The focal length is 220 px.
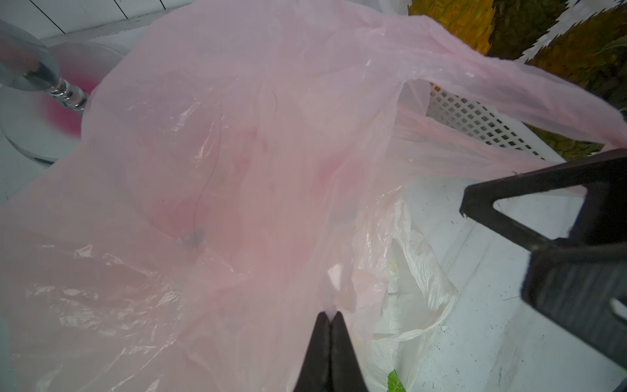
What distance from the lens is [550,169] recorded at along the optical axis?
103mm

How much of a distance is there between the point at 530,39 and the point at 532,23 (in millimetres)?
22

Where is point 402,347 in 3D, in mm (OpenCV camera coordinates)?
(96, 169, 262)

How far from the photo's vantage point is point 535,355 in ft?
0.947

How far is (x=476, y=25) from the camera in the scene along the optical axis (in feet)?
0.779

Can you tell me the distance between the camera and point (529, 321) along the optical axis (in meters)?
0.296

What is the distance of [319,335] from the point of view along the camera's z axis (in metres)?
0.078

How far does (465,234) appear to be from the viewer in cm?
30.5

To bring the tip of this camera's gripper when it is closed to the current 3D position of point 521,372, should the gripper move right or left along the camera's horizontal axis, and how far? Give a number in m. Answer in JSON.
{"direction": "right", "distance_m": 0.256}

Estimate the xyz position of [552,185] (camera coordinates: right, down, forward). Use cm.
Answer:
(10.9, -0.5, 10.4)

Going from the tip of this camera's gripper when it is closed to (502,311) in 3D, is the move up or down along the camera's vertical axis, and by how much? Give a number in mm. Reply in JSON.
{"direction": "down", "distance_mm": 94}

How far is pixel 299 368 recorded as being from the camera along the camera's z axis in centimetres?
18.0

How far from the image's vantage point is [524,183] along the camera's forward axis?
107 mm

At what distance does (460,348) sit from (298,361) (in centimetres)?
22.1

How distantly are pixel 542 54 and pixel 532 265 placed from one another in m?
0.375

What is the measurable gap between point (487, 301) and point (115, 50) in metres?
0.551

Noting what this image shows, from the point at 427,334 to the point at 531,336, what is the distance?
0.154m

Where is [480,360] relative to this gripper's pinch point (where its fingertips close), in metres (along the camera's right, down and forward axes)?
(0.199, 0.144, 0.181)

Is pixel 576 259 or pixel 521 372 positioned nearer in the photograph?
pixel 576 259

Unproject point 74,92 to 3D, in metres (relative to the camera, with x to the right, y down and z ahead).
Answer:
(-0.255, -0.100, 0.226)

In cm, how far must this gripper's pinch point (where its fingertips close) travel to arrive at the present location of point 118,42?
38.5

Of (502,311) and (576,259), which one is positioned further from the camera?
(502,311)

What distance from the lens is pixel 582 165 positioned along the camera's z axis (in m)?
0.099

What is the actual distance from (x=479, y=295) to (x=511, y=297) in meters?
0.048
